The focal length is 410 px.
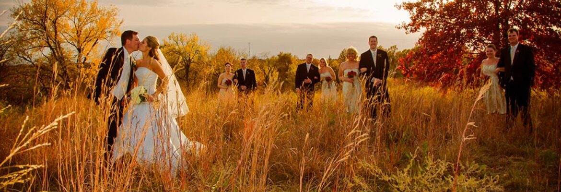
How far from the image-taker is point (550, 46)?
8742mm

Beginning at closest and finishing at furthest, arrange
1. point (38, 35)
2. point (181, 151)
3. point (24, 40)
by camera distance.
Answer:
point (181, 151) < point (24, 40) < point (38, 35)

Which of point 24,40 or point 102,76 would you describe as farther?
point 24,40

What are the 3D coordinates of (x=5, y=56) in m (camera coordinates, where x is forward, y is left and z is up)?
(14.02, 9.33, 1.34)

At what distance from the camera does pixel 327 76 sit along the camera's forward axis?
1058 cm

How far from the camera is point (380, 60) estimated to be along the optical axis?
300 inches

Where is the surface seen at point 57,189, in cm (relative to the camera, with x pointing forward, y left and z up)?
(415, 225, -94)

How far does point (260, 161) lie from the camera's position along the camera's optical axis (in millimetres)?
3617

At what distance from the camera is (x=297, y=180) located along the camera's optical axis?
424cm

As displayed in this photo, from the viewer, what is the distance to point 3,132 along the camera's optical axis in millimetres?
5688

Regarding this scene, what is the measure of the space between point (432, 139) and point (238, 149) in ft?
8.17

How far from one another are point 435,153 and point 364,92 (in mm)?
1371

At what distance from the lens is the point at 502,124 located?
21.6 feet

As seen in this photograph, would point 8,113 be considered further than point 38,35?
No

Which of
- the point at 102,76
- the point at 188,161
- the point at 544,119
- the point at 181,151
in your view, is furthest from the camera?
the point at 544,119

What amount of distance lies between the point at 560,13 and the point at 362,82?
6.13m

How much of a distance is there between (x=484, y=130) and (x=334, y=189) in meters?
3.31

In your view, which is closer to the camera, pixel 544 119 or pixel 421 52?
pixel 544 119

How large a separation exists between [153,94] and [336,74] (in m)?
25.7

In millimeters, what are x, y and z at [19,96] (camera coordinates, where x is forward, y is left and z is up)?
(15898, 10062, -9)

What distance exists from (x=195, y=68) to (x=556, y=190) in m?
25.9

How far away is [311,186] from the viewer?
4.07 meters

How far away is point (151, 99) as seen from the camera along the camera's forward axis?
4.83 meters
